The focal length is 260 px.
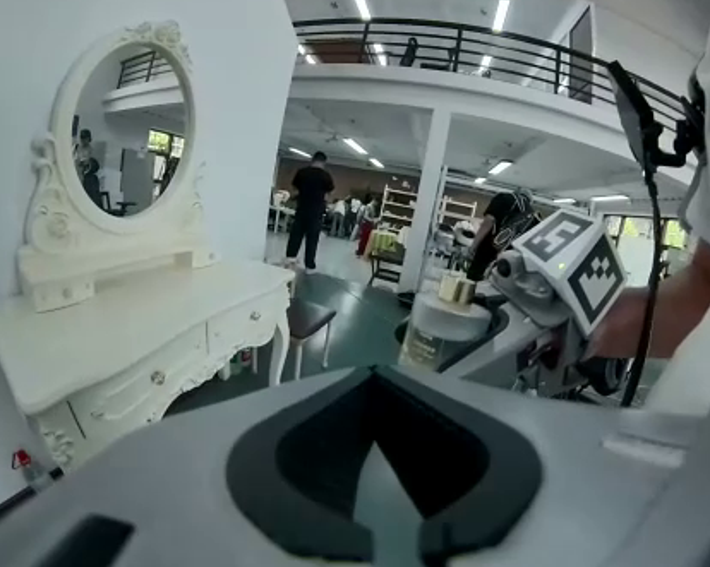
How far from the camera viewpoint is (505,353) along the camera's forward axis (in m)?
0.163

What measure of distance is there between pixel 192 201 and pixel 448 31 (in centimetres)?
421.0

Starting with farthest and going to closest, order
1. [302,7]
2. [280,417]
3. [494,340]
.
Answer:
[302,7]
[494,340]
[280,417]

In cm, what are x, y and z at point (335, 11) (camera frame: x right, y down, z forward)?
(-32.8, -401.3, 258.5)

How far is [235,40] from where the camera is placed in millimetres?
801

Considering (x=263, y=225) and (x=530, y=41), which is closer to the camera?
(x=263, y=225)

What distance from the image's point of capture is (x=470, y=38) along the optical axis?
8.149ft

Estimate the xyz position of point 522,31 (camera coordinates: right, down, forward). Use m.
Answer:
(2.441, -3.551, 2.245)

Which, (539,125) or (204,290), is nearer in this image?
(204,290)

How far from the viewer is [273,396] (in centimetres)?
8.5

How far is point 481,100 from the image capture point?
102.55 inches

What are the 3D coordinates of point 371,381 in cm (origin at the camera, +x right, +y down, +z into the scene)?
(0.6, 4.0, 10.4)

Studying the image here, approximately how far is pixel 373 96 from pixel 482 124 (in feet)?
5.132

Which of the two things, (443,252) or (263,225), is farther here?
(443,252)

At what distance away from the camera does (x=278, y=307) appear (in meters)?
1.052

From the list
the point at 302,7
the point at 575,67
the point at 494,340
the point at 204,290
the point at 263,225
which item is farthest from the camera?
the point at 302,7

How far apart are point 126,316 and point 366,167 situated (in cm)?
616.6

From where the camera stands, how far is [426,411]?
81 mm

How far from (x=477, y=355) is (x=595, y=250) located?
4.54 inches

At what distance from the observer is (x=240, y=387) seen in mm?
1413

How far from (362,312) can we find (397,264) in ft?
4.811

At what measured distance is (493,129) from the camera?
2956 mm

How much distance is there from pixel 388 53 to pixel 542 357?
448.4 centimetres
